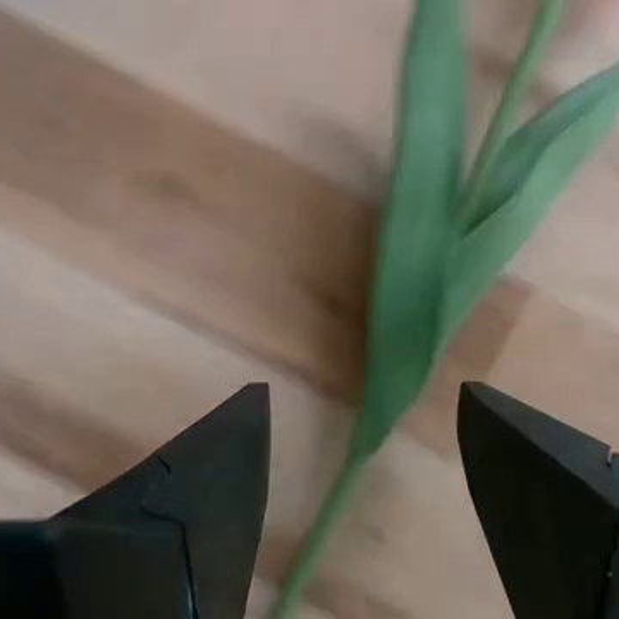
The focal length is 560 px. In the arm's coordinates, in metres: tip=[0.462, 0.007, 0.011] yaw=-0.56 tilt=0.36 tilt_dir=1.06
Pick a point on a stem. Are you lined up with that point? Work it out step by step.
Stem: at (336, 490)
Where the gripper would land: (370, 397)
Error right in the picture ≈ -0.008 m
Error up in the picture ≈ -0.021 m
Picture right, in the arm's axes = (cos(yaw), sin(yaw)) = (cos(-0.56), sin(-0.56)) = (0.847, -0.531)
Picture up, in the arm's axes = (-sin(yaw), cos(yaw)) = (0.531, 0.847)
Move = error right · picture right + error up · picture up = -0.008 · (0.847, -0.531) + (-0.021) · (0.531, 0.847) = (-0.018, -0.014) m
New position = tip + move = (0.462, 0.007) + (-0.018, -0.014) = (0.444, -0.007) m
Length of the move = √((-0.018)² + (-0.014)²) = 0.023 m
Lined up (within 0.02 m)? 0.023 ≥ 0.02, so no
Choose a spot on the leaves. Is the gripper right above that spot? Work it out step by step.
Leaves: at (449, 241)
Where the gripper would land: (370, 397)
Error right in the picture ≈ 0.016 m
Error up in the picture ≈ 0.033 m
Picture right, in the arm's axes = (cos(yaw), sin(yaw)) = (cos(-0.56), sin(-0.56)) = (0.847, -0.531)
Picture up, in the arm's axes = (-sin(yaw), cos(yaw)) = (0.531, 0.847)
Move = error right · picture right + error up · picture up = 0.016 · (0.847, -0.531) + 0.033 · (0.531, 0.847) = (0.031, 0.019) m
New position = tip + move = (0.462, 0.007) + (0.031, 0.019) = (0.493, 0.026) m
Length of the move = √(0.031² + 0.019²) = 0.036 m
Lined up (within 0.02 m)? 0.036 ≥ 0.02, so no
